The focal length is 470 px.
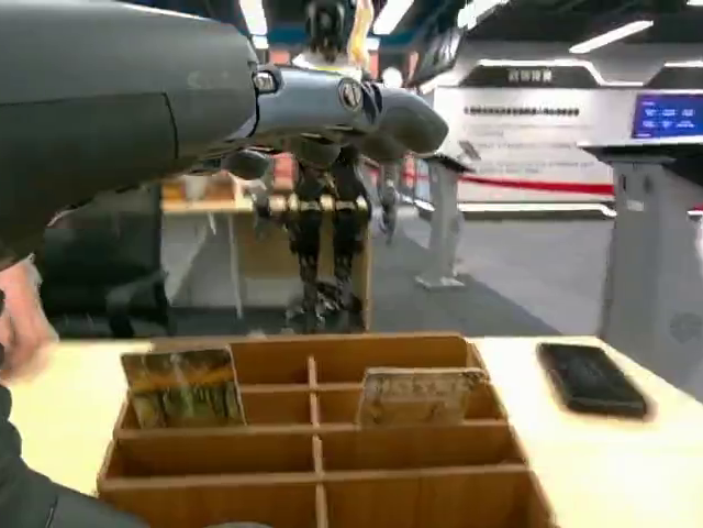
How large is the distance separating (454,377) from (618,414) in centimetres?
30.8

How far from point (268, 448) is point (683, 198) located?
1.352 m

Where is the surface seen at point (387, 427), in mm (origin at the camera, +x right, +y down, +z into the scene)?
(16, 75, 217)

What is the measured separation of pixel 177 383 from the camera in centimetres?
22.2

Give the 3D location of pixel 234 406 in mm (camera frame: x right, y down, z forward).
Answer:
(-57, 70, 227)

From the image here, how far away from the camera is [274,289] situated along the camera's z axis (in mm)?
2966

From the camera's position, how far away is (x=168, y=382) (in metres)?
0.222

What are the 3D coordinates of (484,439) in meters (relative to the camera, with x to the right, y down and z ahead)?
(0.062, 0.082, 0.222)

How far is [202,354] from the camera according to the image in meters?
0.220

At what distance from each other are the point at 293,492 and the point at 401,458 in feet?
0.177

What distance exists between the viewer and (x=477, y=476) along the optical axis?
0.207m

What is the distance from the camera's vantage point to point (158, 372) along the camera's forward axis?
22.0 cm

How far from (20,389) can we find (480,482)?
49.1 centimetres

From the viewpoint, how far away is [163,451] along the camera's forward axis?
0.702 ft

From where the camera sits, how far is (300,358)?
10.84 inches

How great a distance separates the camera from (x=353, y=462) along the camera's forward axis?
0.721ft

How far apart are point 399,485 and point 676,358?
1.367 m

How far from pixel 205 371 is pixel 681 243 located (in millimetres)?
1368
